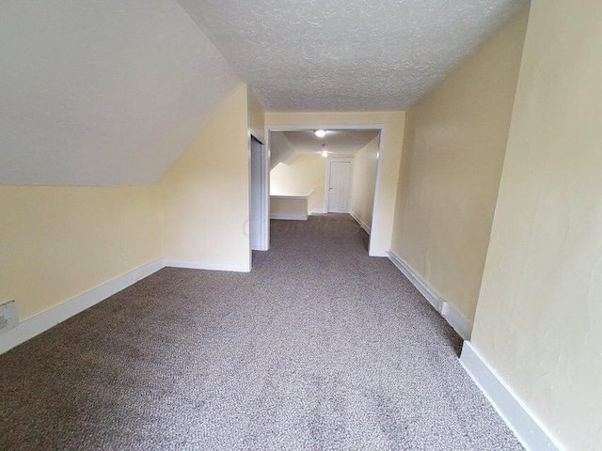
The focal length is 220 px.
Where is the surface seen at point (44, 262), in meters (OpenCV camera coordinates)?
(-1.86, 0.27, 1.58)

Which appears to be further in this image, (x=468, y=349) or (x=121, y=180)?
(x=121, y=180)

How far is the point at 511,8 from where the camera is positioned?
127 centimetres

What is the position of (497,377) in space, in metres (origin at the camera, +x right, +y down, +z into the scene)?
(0.99, 0.77, 1.10)

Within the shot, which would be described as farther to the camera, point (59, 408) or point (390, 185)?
point (390, 185)

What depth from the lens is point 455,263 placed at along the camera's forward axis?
1744mm

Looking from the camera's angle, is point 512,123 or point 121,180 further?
point 121,180

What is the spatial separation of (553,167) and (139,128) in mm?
2589

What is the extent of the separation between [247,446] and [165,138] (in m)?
2.43

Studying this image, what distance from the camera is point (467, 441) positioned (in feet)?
3.03

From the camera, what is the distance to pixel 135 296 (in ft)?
6.75

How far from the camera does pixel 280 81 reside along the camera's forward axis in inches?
89.0

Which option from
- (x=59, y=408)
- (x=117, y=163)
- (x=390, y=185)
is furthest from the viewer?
(x=390, y=185)

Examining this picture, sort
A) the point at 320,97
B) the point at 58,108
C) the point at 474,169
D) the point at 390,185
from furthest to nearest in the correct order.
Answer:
the point at 390,185, the point at 320,97, the point at 474,169, the point at 58,108

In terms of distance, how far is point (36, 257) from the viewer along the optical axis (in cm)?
153

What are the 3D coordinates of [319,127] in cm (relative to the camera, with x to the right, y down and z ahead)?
(28, -148, 327)

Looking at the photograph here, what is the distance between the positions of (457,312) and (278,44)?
246 centimetres

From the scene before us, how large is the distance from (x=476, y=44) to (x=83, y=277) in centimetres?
361

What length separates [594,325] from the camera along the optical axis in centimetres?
73

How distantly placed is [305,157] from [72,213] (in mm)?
7709

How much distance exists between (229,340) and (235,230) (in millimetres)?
1403

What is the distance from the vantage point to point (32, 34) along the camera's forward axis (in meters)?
0.94

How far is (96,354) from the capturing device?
52.9 inches
